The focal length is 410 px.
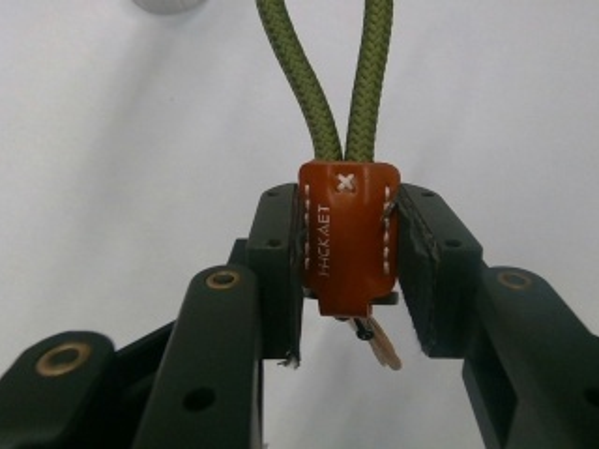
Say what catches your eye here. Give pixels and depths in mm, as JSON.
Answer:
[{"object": "orange leather tag", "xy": [349, 240], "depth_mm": 98}]

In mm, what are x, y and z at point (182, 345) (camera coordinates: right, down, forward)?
(-17, 18, 62)

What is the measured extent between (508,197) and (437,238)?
158mm

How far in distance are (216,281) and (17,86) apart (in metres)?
0.24

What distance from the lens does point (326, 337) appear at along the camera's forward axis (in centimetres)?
21.0

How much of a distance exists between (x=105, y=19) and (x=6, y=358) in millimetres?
197

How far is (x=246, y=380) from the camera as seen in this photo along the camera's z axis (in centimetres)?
5.5

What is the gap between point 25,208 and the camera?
233 millimetres

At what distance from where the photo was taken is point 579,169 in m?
0.21

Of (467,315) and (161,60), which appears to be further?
(161,60)

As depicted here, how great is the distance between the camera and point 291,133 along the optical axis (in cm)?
22.6

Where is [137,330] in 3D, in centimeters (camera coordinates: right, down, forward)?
(-8.5, 5.6, 21.9)

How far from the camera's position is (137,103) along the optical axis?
235mm

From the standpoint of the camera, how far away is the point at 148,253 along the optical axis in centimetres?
22.4

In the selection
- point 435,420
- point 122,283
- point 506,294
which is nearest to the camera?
point 506,294

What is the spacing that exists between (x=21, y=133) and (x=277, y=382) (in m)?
0.20

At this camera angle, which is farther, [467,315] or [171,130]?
[171,130]

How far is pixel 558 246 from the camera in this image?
20.6 cm
